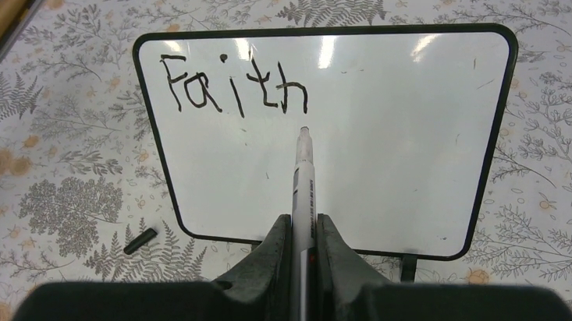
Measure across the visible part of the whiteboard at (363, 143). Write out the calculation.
Actual size ≈ 29.6 cm
Edge pixels: (159, 148), (495, 141)
Size in the image = √((495 - 159)² + (148 - 141)²) = 336 px
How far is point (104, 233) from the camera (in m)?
0.417
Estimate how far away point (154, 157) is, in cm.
44.3
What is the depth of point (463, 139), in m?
0.268
